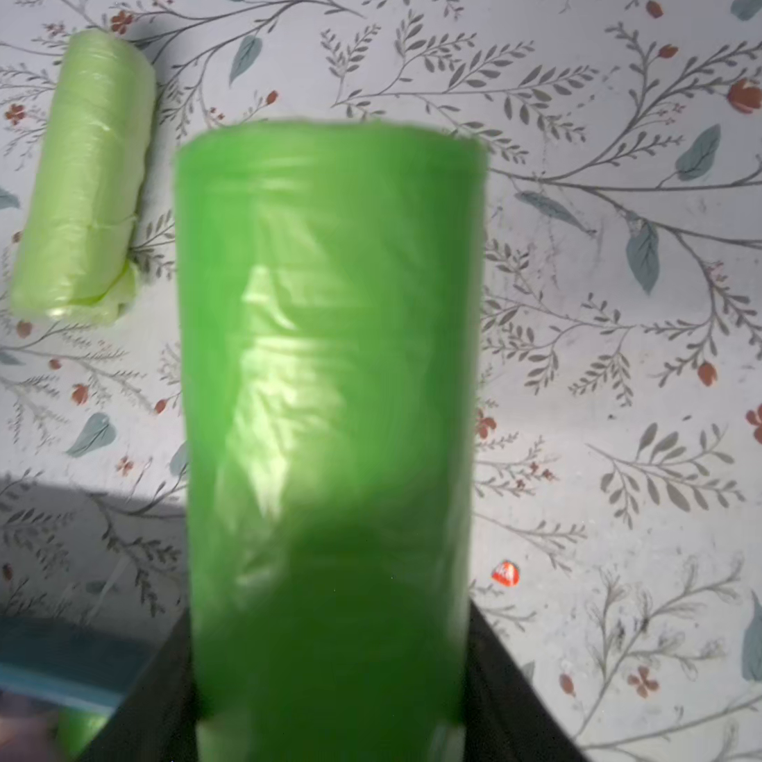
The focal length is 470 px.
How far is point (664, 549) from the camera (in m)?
0.216
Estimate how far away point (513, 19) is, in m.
0.255
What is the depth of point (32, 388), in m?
0.281
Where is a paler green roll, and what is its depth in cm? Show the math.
Pixel: (73, 280)
Edge pixels: (67, 319), (122, 41)
Apparent size = √((122 − 67)² + (319 − 41)²) = 283 px
Physical size ≈ 14.0 cm
Distance from the camera = focal length × physical size ÷ apparent size = 470 × 14.0 ÷ 283 = 23.3 cm
